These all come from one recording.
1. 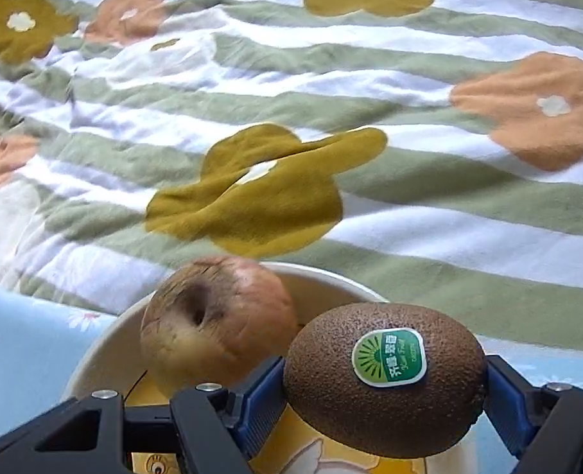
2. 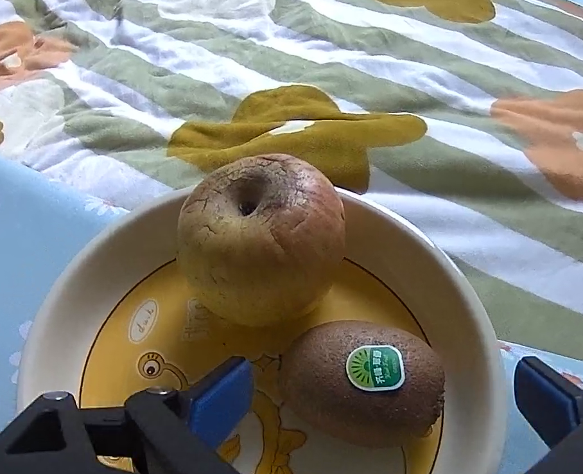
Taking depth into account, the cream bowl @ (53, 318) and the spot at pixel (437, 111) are 567 millimetres apart.
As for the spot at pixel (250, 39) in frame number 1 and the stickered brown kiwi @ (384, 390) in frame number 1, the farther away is the spot at pixel (250, 39) in frame number 1.
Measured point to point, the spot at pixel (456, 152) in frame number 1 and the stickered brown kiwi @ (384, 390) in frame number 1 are 465 millimetres apart.
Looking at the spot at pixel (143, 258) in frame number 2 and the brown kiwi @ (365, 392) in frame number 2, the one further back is the spot at pixel (143, 258) in frame number 2.
